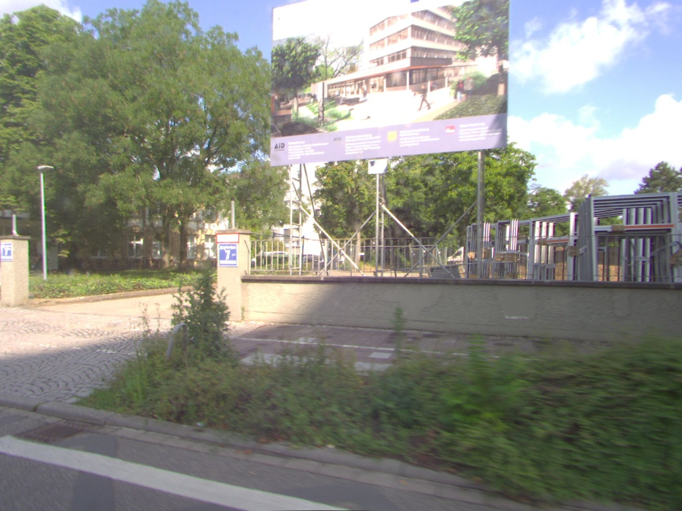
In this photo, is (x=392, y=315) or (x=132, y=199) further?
(x=132, y=199)

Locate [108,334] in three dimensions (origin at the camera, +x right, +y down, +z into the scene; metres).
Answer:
(-4.72, 1.54, 8.25)

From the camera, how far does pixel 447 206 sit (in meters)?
33.8

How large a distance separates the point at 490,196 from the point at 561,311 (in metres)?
24.4

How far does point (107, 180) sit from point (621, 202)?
17.8m

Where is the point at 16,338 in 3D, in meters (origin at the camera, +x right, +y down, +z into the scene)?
(-6.47, 1.59, 8.02)

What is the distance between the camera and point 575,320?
7181 mm

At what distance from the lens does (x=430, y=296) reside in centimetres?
796

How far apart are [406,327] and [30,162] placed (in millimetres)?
20983

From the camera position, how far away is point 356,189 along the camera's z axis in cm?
3483

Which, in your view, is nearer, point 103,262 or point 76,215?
point 76,215

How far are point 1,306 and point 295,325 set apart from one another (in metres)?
9.55

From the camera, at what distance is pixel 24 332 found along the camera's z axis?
27.8ft

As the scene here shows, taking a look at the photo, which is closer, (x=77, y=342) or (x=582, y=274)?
(x=77, y=342)

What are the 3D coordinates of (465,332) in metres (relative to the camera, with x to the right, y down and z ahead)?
(2.27, 1.36, 7.77)

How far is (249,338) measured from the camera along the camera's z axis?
7.87m

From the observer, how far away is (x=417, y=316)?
805cm

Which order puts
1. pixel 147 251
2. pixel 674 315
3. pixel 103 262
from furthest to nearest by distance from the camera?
pixel 147 251 → pixel 103 262 → pixel 674 315

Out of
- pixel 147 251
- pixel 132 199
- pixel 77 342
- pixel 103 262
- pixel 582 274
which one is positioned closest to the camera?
pixel 77 342

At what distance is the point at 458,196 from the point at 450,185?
1033 mm

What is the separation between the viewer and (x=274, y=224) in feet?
87.1

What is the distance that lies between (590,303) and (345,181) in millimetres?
28237

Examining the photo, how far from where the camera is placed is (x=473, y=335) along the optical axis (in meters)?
7.72
